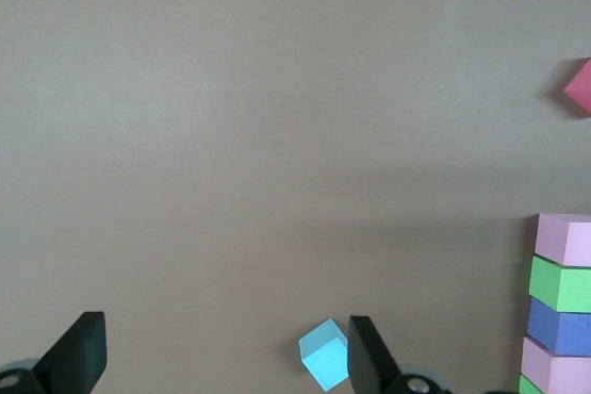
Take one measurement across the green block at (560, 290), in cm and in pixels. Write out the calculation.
Real span ≈ 6.2 cm
Endpoints: (558, 311), (564, 267)
Span in the image = √((564 − 558)² + (311 − 267)²) = 44 px
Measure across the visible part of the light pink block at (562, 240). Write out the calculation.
Real span ≈ 6.8 cm
Endpoints: (562, 214), (562, 264)
Span in the image = 264 − 214 = 50 px
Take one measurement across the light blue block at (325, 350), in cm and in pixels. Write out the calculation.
Real span ≈ 8.0 cm
Endpoints: (311, 331), (345, 379)
Span in the image = √((345 − 311)² + (379 − 331)²) = 59 px
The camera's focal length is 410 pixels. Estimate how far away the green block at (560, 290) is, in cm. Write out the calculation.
Distance from the camera = focal length × real span / span in the image = 410 × 6.2 / 44 = 57.8 cm
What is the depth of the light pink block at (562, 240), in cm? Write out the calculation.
Distance from the camera = focal length × real span / span in the image = 410 × 6.8 / 50 = 55.8 cm
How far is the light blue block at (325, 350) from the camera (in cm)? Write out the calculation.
Distance from the camera = focal length × real span / span in the image = 410 × 8.0 / 59 = 55.6 cm
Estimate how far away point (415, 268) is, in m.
0.615
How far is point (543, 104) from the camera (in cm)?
58.2
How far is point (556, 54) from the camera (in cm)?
57.3
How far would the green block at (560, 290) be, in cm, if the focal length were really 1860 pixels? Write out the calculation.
Distance from the camera = focal length × real span / span in the image = 1860 × 6.2 / 44 = 262.1 cm
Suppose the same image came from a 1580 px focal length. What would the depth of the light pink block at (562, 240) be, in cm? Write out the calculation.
Distance from the camera = focal length × real span / span in the image = 1580 × 6.8 / 50 = 214.9 cm
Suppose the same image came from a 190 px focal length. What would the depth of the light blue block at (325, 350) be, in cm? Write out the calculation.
Distance from the camera = focal length × real span / span in the image = 190 × 8.0 / 59 = 25.8 cm
